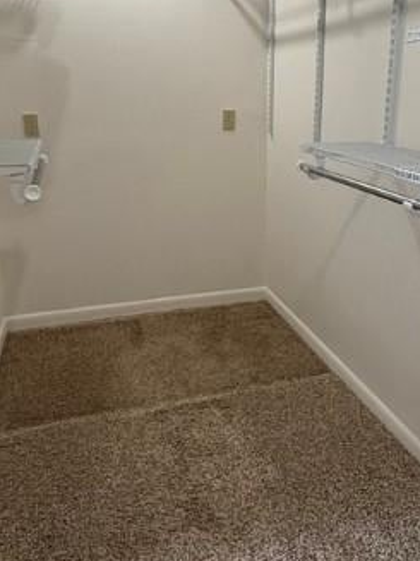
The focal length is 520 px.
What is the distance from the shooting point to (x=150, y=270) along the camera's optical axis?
3.04 meters

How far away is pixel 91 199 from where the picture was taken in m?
2.81

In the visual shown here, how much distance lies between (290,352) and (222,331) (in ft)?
1.36

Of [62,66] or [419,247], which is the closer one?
[419,247]

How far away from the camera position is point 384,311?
2.00 metres

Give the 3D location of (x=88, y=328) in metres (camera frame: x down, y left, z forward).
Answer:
(0.24, 0.65, 2.94)

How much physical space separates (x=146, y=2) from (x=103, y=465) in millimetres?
2118

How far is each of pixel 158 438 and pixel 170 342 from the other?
2.50 feet

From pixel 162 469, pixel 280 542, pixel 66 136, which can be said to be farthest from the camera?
pixel 66 136

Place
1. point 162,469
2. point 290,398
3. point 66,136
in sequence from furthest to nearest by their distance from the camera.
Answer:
point 66,136
point 290,398
point 162,469

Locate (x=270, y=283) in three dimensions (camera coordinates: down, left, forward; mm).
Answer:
(4, -374, 3150)

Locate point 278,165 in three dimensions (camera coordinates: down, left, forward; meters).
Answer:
(-0.65, -0.39, 2.82)

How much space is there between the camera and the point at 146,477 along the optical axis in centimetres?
187

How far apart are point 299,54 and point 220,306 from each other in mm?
1500

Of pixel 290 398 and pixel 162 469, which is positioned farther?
pixel 290 398

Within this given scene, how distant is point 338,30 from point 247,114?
34.6 inches

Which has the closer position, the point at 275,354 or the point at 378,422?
the point at 378,422

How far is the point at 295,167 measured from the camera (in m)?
2.62

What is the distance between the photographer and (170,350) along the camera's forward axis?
2.68 meters

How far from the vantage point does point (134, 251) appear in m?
2.97

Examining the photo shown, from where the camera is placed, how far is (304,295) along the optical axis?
2703mm

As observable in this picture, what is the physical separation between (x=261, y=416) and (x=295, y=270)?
35.1 inches

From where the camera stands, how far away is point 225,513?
1713mm
